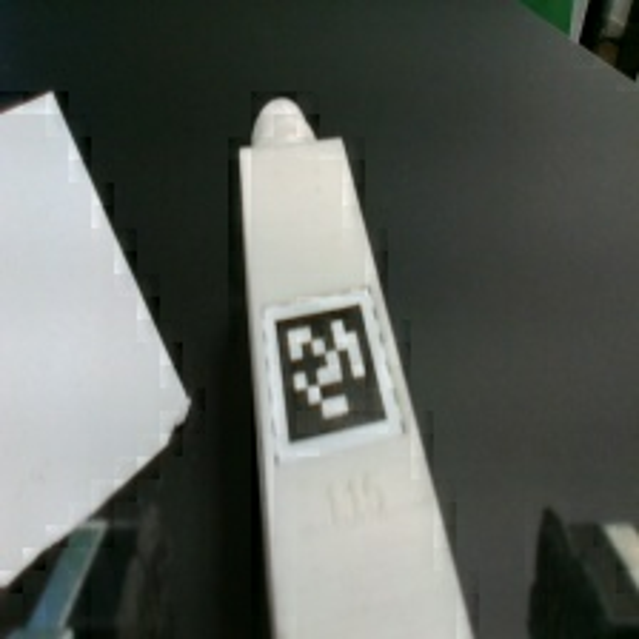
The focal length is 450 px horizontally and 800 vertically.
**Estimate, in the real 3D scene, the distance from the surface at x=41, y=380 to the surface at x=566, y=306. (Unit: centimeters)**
The surface at x=566, y=306 lies at a distance from the surface at x=41, y=380 of about 16.6 cm.

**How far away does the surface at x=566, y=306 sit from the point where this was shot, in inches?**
Along the camera's viewing axis, the surface at x=566, y=306 is 6.1 in out.

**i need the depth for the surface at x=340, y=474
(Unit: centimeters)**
The surface at x=340, y=474 appears at a camera distance of 8.2 cm.

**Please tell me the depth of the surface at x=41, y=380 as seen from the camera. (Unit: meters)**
The estimated depth of the surface at x=41, y=380 from the camera is 0.130 m.

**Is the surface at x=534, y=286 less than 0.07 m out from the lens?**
no

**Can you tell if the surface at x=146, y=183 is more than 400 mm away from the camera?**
no

